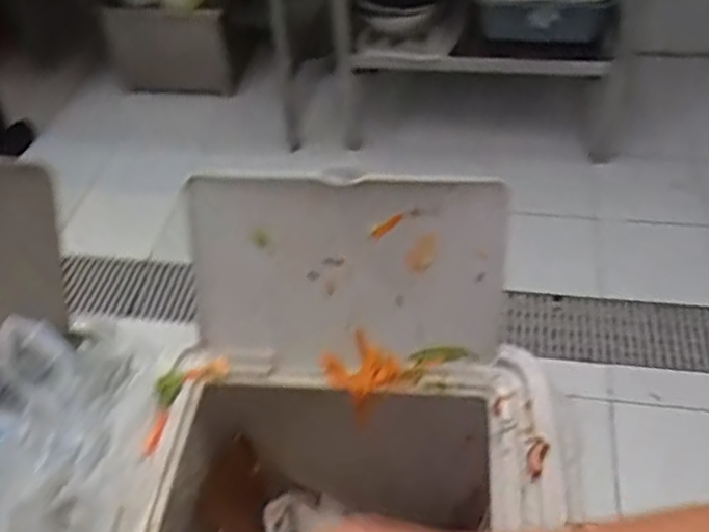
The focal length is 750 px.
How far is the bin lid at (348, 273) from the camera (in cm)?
83.8
